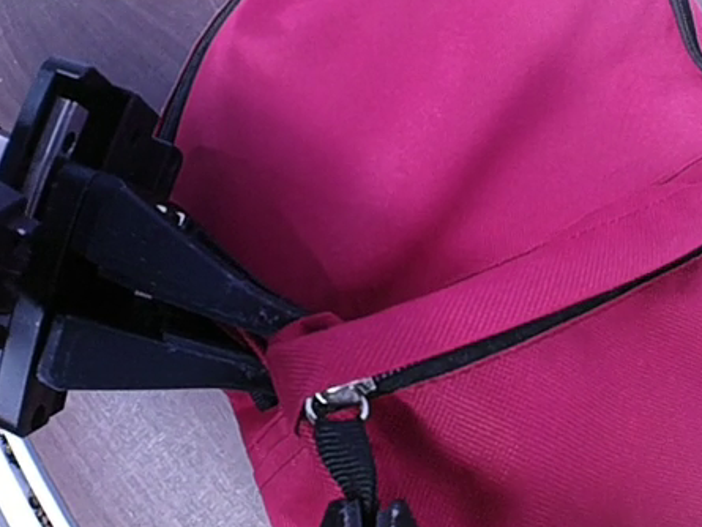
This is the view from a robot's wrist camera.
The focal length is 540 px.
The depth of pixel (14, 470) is 25.9 centimetres.
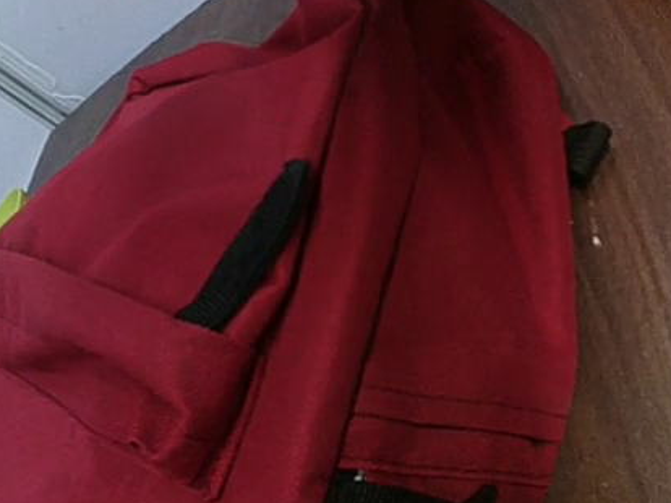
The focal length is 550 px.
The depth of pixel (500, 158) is 18.5 centimetres.
